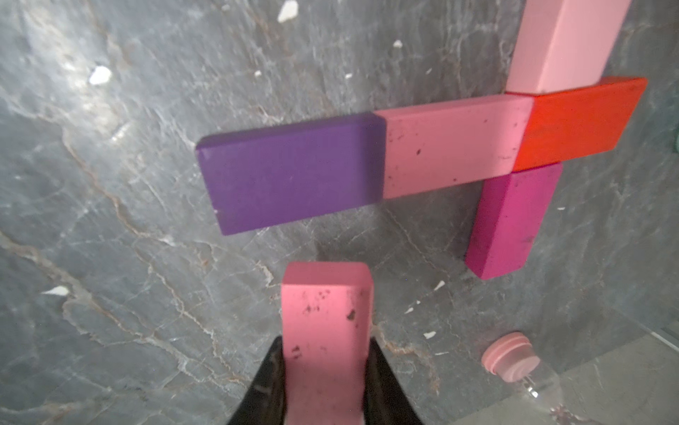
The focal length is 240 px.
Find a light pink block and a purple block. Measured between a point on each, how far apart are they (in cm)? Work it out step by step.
Light pink block: at (569, 31), depth: about 8.0 cm
Purple block: at (302, 170), depth: about 7.8 cm
Gap in the image plane: about 10.0 cm
Depth gap = 8.0 - 7.8 = 0.2 cm
Total distance = sqrt(gap in the image plane^2 + depth gap^2) = sqrt(10.0^2 + 0.2^2) = 10.0 cm
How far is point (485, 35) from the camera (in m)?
0.088
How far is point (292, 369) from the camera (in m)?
0.078
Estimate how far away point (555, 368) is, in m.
0.279
